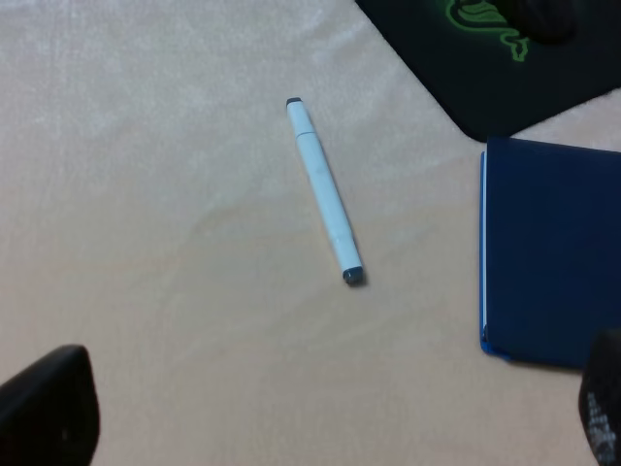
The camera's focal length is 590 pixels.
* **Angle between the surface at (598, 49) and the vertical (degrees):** 90 degrees
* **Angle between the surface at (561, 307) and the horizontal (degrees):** 3 degrees
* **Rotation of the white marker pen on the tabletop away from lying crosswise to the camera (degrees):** 74 degrees
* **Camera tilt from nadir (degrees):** 30 degrees
